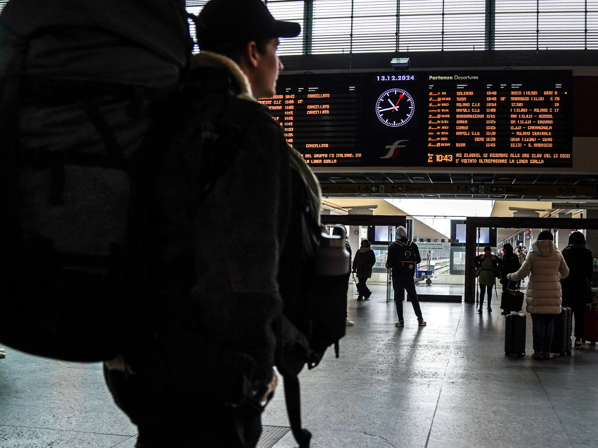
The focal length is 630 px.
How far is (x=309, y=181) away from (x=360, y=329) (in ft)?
29.5

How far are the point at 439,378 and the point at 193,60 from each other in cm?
537

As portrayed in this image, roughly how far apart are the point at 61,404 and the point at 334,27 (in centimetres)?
952

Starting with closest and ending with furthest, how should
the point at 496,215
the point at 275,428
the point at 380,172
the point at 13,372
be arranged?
1. the point at 275,428
2. the point at 13,372
3. the point at 380,172
4. the point at 496,215

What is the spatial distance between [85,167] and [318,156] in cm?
1016

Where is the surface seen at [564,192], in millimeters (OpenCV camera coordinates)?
(6556, -781, 15435)

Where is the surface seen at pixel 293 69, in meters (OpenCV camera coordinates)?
(-0.10, -3.13, 12.79)

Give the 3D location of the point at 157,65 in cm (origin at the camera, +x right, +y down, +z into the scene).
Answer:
(-27, -30, 120)

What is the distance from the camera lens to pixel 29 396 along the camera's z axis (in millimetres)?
5183

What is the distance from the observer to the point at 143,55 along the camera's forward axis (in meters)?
1.18

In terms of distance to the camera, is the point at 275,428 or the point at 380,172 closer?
the point at 275,428

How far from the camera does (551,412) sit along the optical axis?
4867mm

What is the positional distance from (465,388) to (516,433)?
4.77ft

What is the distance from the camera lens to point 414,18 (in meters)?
12.2

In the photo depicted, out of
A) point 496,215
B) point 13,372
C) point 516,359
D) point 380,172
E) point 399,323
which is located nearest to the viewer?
point 13,372

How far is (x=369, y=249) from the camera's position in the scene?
56.9 feet

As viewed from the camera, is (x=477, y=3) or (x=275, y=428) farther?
(x=477, y=3)

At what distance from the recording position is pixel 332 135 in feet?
36.4

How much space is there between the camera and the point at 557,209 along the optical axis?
24.9 metres

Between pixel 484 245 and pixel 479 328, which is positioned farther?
pixel 484 245

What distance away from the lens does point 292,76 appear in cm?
1122

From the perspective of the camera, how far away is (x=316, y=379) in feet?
19.7

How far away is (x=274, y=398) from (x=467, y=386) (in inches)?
73.4
